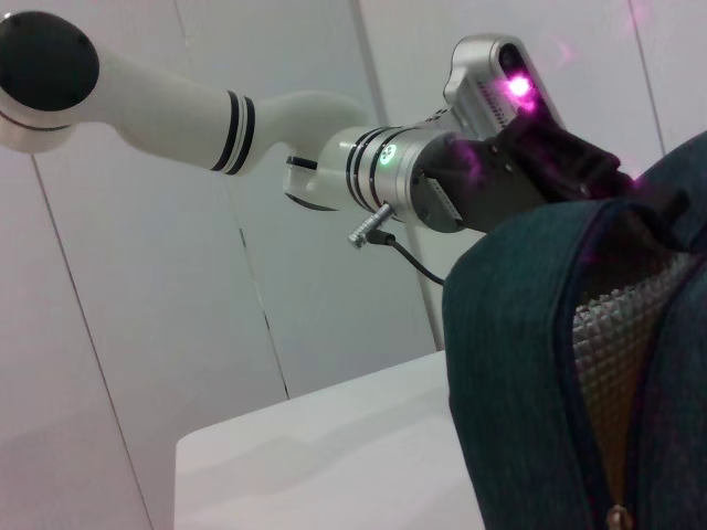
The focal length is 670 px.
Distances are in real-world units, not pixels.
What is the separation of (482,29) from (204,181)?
69.8cm

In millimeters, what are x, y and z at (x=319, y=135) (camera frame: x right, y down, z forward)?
(-32, -103, 521)

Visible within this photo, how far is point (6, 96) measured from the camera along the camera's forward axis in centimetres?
39.5

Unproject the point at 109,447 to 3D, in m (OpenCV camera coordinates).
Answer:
(-0.544, 0.392, 1.461)

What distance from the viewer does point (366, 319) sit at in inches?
58.23

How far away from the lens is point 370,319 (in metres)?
1.480

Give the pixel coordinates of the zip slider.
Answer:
[615,515]

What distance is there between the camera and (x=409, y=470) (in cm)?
50.9

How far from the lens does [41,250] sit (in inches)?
55.15

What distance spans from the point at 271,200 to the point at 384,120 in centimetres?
29.1

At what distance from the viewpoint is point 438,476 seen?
0.489 m

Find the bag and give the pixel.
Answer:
(519, 366)

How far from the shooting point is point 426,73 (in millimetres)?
1128

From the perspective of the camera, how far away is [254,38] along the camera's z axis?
1357 millimetres

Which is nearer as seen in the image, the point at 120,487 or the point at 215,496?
the point at 215,496

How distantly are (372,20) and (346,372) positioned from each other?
74.3 centimetres

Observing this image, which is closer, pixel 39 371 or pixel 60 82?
pixel 60 82

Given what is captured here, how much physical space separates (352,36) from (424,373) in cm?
86.9

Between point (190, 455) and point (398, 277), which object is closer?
point (190, 455)
